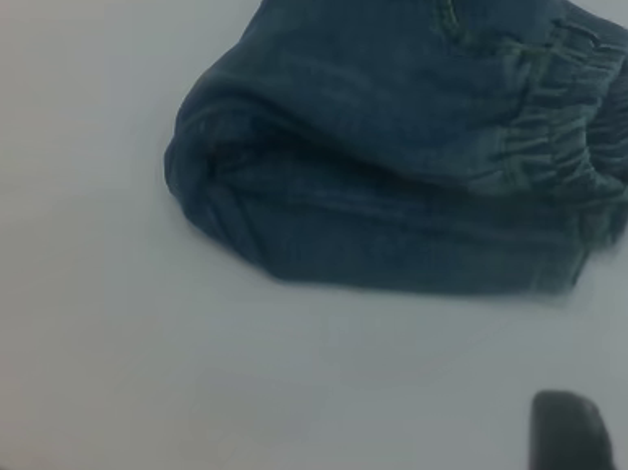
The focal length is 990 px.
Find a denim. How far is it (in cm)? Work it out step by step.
Location: (418, 121)
Opposite edges: (241, 38), (619, 235)
Apparent size = sqrt((619 - 241)^2 + (235 - 38)^2) = 426 px
Actual size: about 24.1 cm
Distance = focal length * actual size / apparent size = 990 * 24.1 / 426 = 56.0 cm
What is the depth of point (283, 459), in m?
0.46
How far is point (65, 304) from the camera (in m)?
0.51
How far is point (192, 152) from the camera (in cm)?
52.3
